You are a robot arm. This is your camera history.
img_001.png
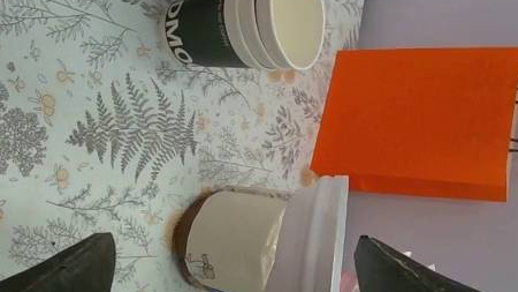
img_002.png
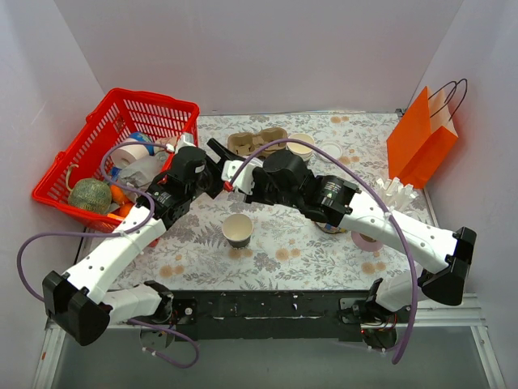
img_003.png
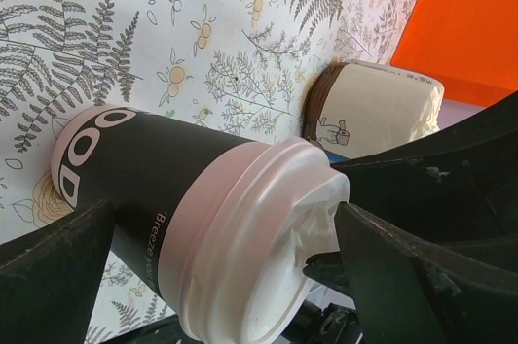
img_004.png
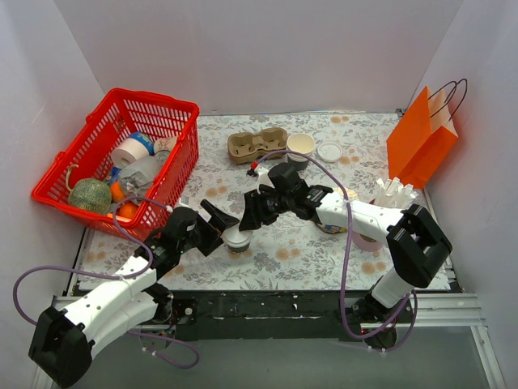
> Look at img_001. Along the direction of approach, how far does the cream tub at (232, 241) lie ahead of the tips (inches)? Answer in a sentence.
Along the gripper's pointing direction, the cream tub at (232, 241) lies ahead of the fingertips by 6.4in.
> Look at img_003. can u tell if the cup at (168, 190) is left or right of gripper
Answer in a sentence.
To line up with the cup at (168, 190), the gripper must shift left.
